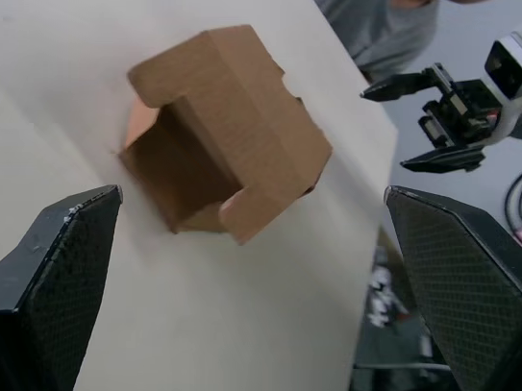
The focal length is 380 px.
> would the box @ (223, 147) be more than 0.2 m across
No
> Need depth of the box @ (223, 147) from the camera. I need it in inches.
7.2 in
